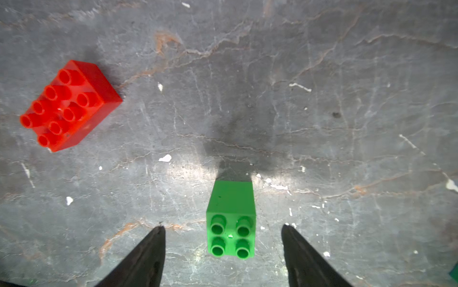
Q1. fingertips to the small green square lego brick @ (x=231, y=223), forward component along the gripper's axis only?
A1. 0.007 metres more.

